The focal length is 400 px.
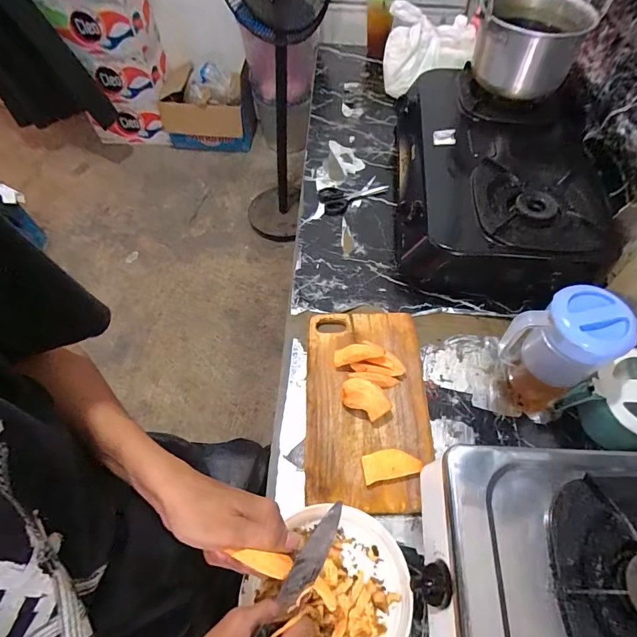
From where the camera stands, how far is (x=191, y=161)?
200.8cm

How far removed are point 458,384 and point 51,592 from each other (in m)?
0.531

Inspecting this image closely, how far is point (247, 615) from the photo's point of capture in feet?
1.055

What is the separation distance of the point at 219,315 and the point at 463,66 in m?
1.141

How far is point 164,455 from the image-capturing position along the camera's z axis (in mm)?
346

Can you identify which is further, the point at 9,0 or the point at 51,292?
the point at 9,0

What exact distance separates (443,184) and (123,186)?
1574 millimetres

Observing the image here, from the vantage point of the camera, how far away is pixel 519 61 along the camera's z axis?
754mm

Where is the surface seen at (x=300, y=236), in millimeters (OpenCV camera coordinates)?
(-32, -156, 794)

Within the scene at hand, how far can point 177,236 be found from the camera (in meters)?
1.814

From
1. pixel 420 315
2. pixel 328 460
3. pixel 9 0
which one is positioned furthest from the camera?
pixel 9 0

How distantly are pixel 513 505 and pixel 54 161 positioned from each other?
2.273 m

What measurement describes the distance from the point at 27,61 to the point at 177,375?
131.5 centimetres

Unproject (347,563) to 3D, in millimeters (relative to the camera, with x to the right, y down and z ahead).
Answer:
(37, 308, 478)

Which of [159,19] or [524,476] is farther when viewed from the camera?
[159,19]

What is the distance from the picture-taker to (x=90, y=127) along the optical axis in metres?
1.962

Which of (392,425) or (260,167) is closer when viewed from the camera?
(392,425)

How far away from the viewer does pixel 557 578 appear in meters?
0.362

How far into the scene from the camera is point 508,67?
0.778 meters

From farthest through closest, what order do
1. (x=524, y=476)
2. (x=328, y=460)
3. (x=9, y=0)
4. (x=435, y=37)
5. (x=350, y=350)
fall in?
(x=9, y=0), (x=435, y=37), (x=350, y=350), (x=328, y=460), (x=524, y=476)

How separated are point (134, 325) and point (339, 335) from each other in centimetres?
118.9

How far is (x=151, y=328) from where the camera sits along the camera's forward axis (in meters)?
1.574

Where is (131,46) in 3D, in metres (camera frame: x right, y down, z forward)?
(-0.738, -1.076, 1.735)
